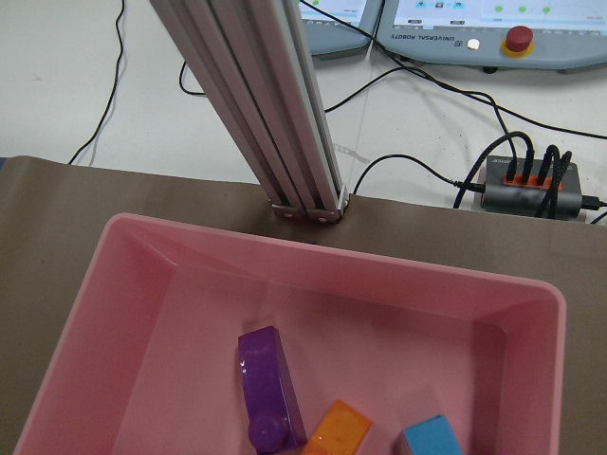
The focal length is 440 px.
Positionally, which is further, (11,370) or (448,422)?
(11,370)

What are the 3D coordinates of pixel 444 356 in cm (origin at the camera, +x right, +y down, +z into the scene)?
(11.1, 10.4, 34.8)

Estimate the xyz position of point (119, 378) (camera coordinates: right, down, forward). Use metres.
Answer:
(-0.156, 0.129, 0.369)

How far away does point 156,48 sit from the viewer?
71.0cm

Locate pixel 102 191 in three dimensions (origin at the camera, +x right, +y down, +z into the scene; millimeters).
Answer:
(-221, -39, 481)

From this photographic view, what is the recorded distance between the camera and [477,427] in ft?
1.067

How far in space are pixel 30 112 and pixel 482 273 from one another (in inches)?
29.31

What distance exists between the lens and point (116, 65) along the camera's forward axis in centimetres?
71.6

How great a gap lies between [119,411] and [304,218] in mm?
233

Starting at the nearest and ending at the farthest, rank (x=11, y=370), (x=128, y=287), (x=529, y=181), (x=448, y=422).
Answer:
(x=448, y=422), (x=128, y=287), (x=11, y=370), (x=529, y=181)

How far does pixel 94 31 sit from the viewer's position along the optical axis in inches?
29.90

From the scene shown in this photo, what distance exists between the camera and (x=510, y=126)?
529mm

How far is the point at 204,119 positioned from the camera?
0.632 m

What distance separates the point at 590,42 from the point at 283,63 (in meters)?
0.473

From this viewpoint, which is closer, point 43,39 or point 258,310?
point 258,310

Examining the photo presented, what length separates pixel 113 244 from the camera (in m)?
0.343

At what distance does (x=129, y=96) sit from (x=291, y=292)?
47.0cm

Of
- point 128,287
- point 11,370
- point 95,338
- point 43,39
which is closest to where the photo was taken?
point 95,338

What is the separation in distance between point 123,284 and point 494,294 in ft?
0.929

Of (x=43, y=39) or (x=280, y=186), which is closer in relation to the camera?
(x=280, y=186)

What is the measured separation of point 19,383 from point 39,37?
0.649m

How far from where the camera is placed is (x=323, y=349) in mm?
368

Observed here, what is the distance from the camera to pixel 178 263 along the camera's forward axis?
1.369 ft
